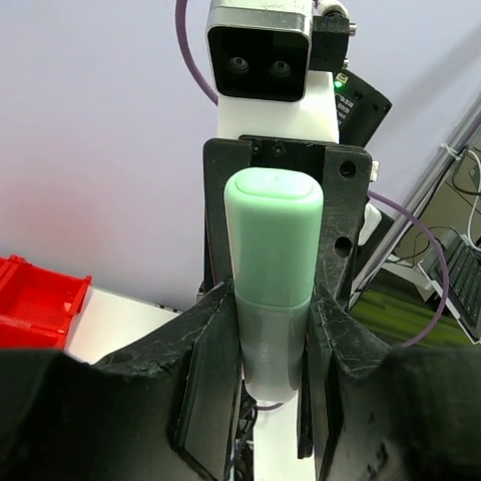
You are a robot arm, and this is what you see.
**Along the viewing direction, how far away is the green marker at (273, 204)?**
0.092m

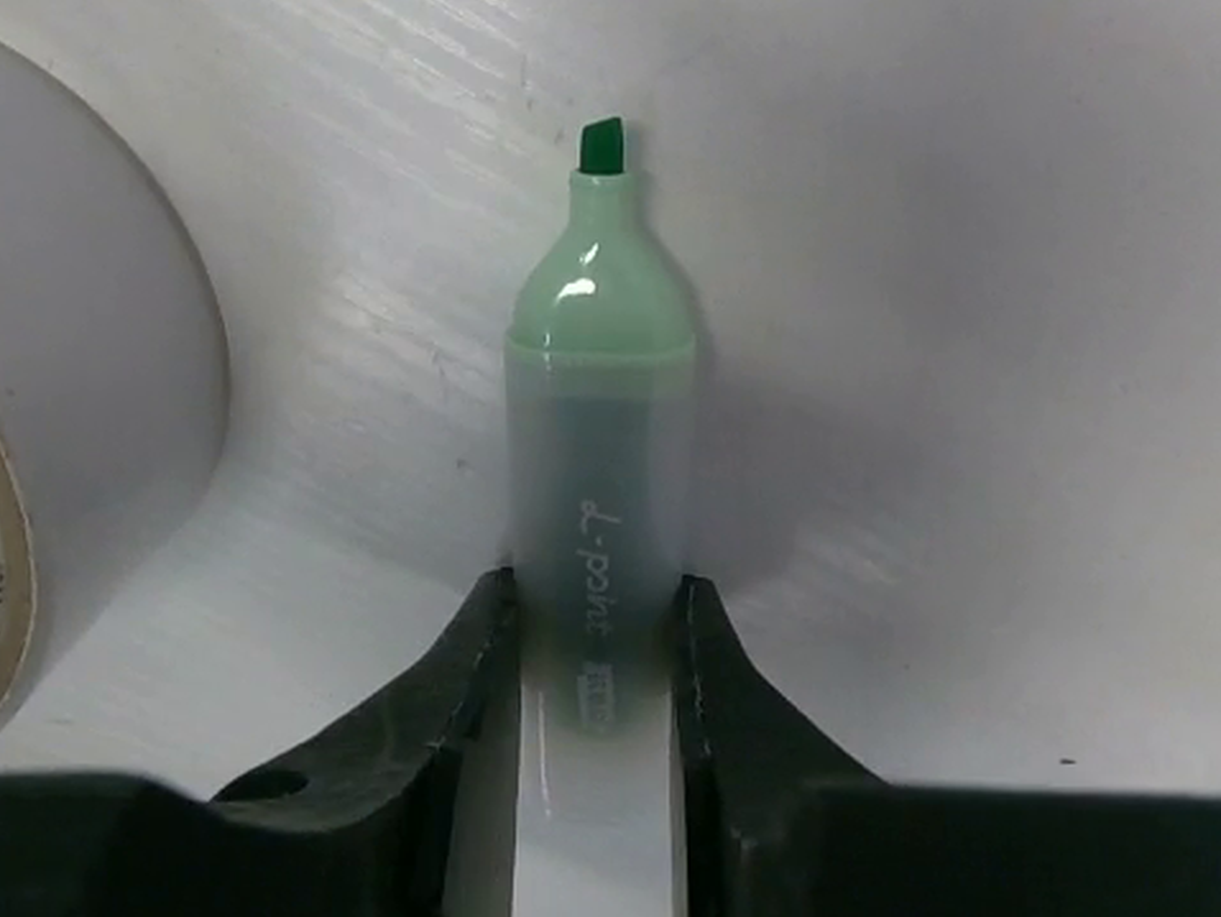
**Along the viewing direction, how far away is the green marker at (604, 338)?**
0.122m

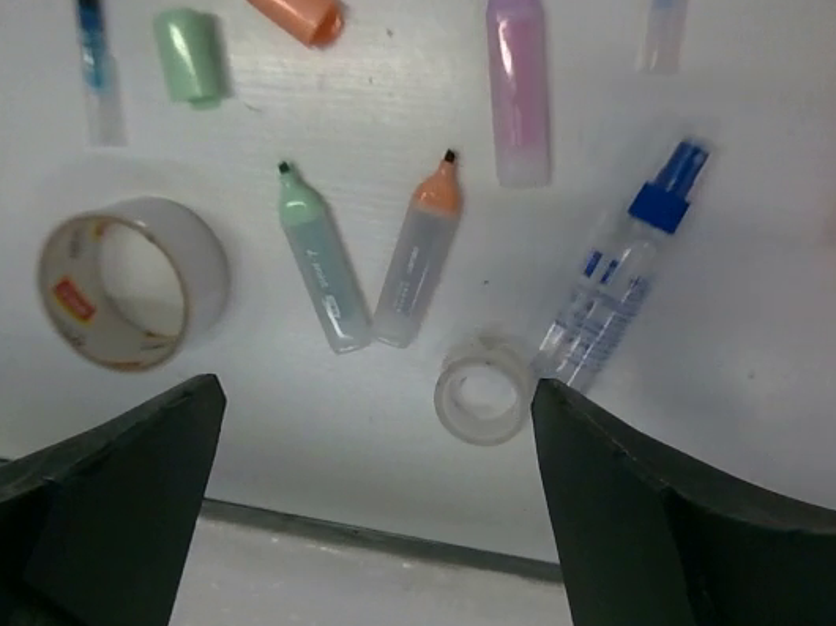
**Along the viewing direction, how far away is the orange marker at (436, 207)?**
0.308m

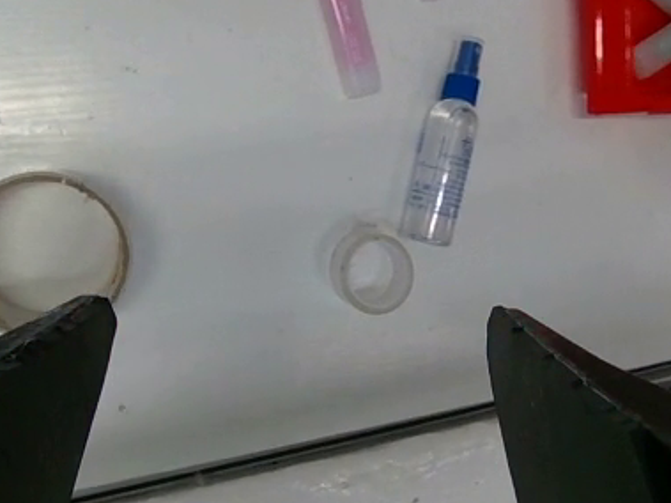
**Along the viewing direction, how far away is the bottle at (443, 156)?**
0.432m

